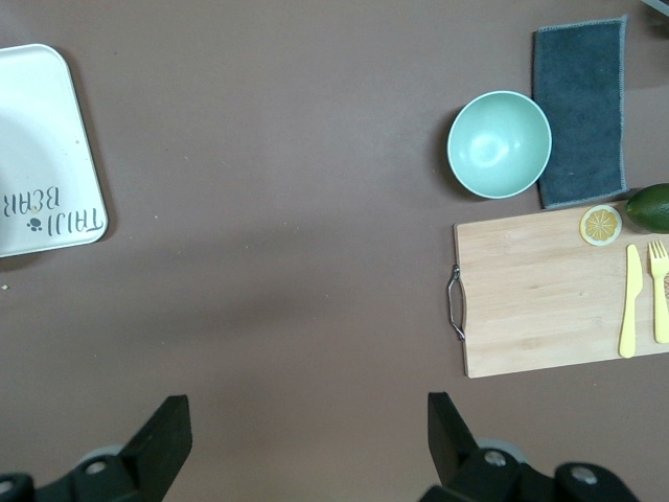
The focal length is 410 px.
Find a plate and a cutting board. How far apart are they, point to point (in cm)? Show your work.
Plate: at (52, 206), depth ≈ 56.9 cm
Cutting board: at (545, 292), depth ≈ 59.0 cm
Offset across the image ≈ 71.9 cm
Depth offset = 59.0 - 56.9 = 2.1 cm
Total distance = √(offset across the image² + depth offset²) = √(71.9² + 2.1²) = 71.9 cm
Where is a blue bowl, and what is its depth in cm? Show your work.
Position in the image: (500, 140)
Opposite edges: (499, 91), (499, 198)
Apparent size = 198 - 91 = 107 px
True size ≈ 13.5 cm
Depth = focal length × true size / apparent size = 410 × 13.5 / 107 = 51.7 cm
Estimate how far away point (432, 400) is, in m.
0.139
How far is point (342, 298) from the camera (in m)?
0.599
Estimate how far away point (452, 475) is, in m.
0.114
